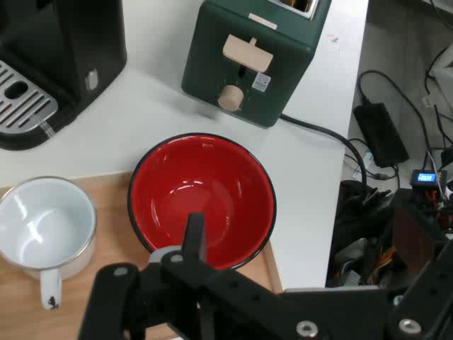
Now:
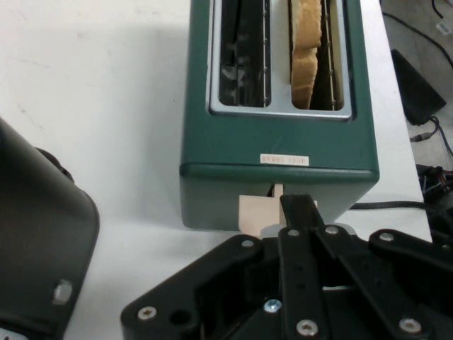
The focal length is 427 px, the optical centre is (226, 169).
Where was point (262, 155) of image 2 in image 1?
[250, 14]
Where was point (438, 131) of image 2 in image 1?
[395, 177]
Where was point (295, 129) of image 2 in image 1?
[275, 11]
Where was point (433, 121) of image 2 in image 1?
[394, 169]
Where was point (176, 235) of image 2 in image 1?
[173, 93]
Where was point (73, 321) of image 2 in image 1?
[86, 113]
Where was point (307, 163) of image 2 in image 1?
[275, 28]
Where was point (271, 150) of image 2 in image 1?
[257, 14]
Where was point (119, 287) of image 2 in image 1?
[123, 107]
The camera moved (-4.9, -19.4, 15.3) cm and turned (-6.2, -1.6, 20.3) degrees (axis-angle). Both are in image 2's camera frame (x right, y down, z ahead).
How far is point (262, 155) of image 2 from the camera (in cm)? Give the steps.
Same point in image 1: (250, 14)
Lens distortion: small
Without the rotation = (250, 14) rotated by (6.2, 1.6, -20.3) degrees = (197, -41)
Parallax in y = -41 - 155 = -196 px
Pixels from centre = -41 - 169 = -210 px
Depth = (focal length · move down - pixels from centre · move ahead) / parallax = (427 · (-19.4) - (-210) · 15.3) / (-196) = (-8283.8 - (-3213)) / (-196) = -5070.8 / (-196) = 25.9 cm
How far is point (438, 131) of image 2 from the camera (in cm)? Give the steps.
Same point in image 1: (395, 177)
Lens distortion: small
Without the rotation = (395, 177) rotated by (6.2, 1.6, -20.3) degrees = (395, 69)
Parallax in y = 69 - 131 = -62 px
Pixels from centre = 69 - 169 = -100 px
Depth = (focal length · move down - pixels from centre · move ahead) / parallax = (427 · (-19.4) - (-100) · 15.3) / (-62) = (-8283.8 - (-1530)) / (-62) = -6753.8 / (-62) = 108.9 cm
